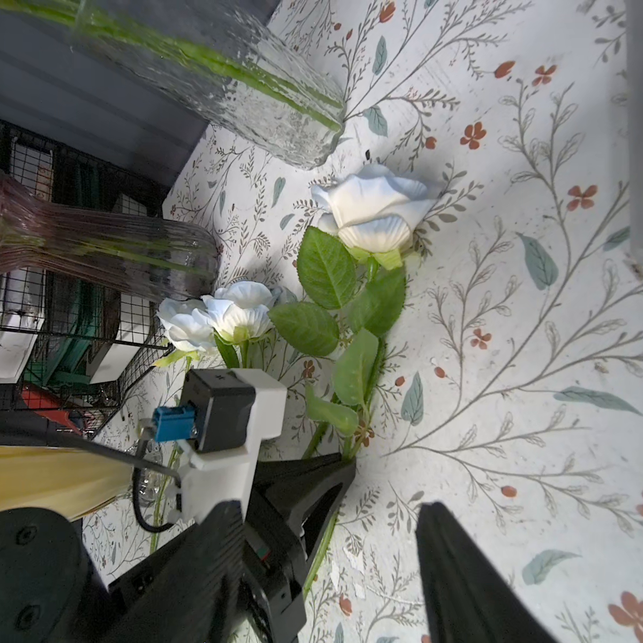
### To crop this photo so the large bluish-white rose at pixel (x=378, y=204) is cut out but the green flower stem at pixel (x=178, y=50) stays in, which side should be trimmed: left or right?
right

### If the large bluish-white rose at pixel (x=378, y=204) is dragged toward the green flower stem at pixel (x=178, y=50), which side of the large bluish-white rose at pixel (x=378, y=204) leads, left or right?
left

